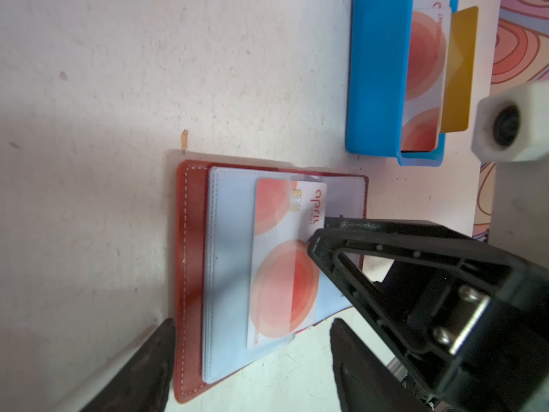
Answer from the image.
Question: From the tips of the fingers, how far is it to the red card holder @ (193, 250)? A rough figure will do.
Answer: The gap is 41 mm.

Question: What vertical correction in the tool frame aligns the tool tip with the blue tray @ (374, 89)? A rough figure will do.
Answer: Moving 82 mm up aligns it.

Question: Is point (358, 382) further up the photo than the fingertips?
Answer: No.

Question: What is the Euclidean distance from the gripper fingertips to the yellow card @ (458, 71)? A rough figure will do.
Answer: The gap is 233 mm.

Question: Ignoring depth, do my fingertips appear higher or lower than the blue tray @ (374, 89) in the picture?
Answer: In the picture, the fingertips appear lower than the blue tray @ (374, 89).

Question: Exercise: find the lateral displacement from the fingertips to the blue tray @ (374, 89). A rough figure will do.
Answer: Should be 80 mm to the right.

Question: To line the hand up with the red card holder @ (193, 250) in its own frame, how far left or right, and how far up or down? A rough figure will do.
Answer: The gripper should go 25 mm to the left and 25 mm up.

